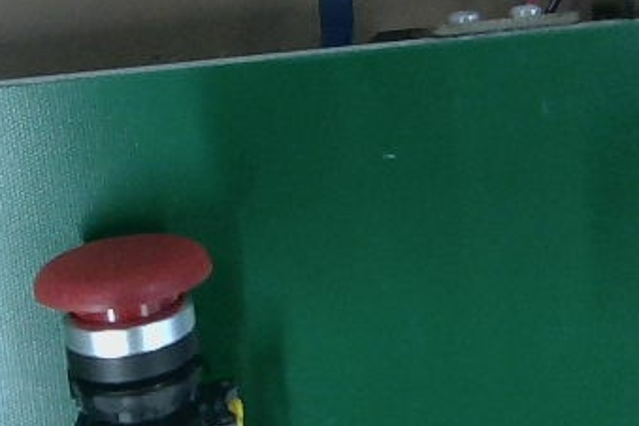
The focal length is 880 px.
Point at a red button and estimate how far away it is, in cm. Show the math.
Position in the image: (115, 281)
Endpoints: (34, 290), (210, 271)
Size in pixels = √((210 - 34)² + (290 - 271)²) = 177 px
True size ≈ 3.8 cm
Depth = focal length · true size / size in pixels = 880 · 3.8 / 177 = 18.9 cm
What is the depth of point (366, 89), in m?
0.202
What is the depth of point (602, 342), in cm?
20.7
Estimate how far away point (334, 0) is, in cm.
26.8
